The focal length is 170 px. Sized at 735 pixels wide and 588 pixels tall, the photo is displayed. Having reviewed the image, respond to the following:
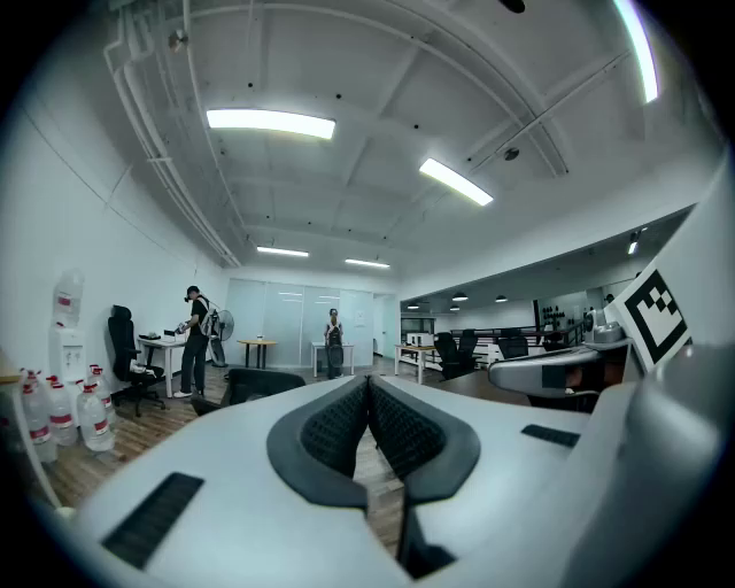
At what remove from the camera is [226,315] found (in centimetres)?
467.2

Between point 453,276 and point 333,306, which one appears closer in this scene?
point 453,276

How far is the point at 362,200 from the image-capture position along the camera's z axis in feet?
13.705

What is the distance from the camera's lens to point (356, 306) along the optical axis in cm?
661.1

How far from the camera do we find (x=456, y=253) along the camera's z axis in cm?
501.1

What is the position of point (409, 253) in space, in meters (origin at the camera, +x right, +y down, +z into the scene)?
(1.665, -1.431, 6.828)

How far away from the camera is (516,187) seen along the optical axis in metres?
3.108

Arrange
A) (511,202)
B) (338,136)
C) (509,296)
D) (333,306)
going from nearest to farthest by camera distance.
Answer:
(338,136)
(511,202)
(509,296)
(333,306)

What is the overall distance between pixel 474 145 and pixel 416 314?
19.099ft

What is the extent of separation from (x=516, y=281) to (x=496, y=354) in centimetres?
233.2

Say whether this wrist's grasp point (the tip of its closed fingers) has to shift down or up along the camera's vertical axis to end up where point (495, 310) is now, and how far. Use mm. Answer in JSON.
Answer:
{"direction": "down", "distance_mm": 620}

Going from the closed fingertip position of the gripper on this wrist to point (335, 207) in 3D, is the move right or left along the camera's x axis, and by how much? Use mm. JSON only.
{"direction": "left", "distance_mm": 861}

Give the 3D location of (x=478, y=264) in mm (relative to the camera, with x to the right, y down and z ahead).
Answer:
(3067, -673, 4380)

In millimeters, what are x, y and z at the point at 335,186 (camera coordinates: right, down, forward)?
(-736, -2375, 3698)

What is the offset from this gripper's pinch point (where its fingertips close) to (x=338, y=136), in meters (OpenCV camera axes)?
(-0.519, -2.708, 2.343)

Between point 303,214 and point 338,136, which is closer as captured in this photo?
point 338,136

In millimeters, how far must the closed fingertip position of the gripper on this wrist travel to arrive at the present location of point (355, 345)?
6388

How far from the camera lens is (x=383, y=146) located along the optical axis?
267.9 centimetres

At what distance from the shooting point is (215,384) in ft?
8.886

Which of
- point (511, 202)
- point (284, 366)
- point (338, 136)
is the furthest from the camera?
point (284, 366)

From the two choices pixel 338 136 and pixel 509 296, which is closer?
pixel 338 136

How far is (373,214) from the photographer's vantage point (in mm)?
4705

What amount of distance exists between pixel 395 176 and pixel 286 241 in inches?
167.42

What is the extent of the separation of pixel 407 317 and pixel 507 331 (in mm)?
4054

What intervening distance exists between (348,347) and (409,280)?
3428 mm

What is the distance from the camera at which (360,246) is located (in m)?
6.304

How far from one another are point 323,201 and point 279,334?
13.940 feet
